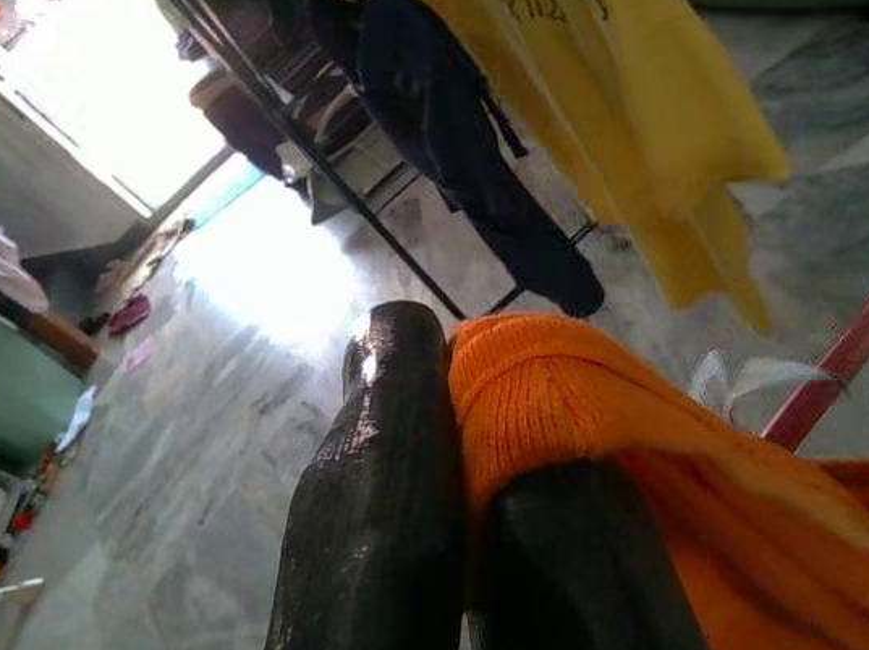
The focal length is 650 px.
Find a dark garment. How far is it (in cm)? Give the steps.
Position in the image: (419, 83)
Edges: (417, 168), (498, 108)
Apparent span = √((498 − 417)² + (168 − 108)²) = 101 px
Real span ≈ 9.3 cm
Depth = focal length × real span / apparent span = 650 × 9.3 / 101 = 59.9 cm
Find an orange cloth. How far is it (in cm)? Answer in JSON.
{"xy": [796, 584], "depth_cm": 9.4}
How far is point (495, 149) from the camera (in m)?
0.601
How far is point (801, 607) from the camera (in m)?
0.095
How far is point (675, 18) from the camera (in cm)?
55.9
